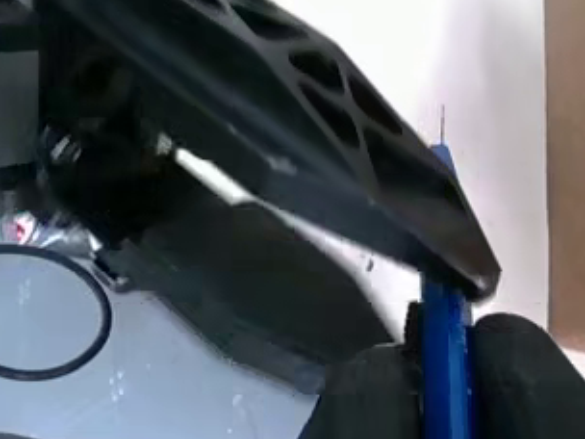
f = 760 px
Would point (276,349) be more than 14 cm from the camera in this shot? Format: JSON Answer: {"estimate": false}
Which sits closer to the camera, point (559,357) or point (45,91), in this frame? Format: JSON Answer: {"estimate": "point (559,357)"}
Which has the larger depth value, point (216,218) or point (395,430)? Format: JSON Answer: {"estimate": "point (216,218)"}
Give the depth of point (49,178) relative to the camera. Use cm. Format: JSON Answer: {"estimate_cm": 12.9}
